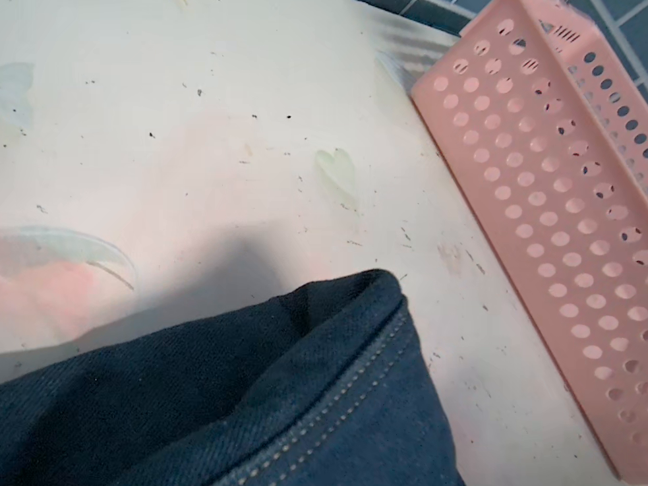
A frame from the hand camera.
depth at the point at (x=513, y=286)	38.8 centimeters
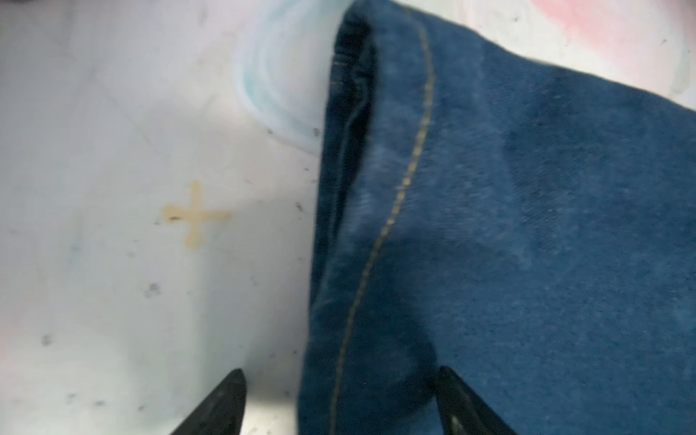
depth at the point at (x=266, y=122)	9.7 centimeters
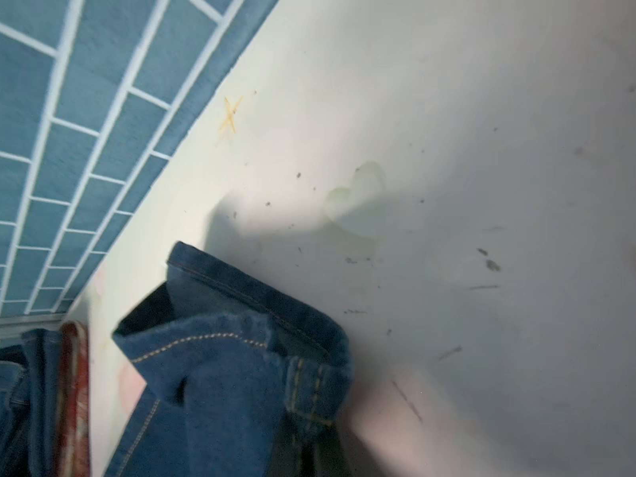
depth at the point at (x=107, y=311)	34.3 centimeters
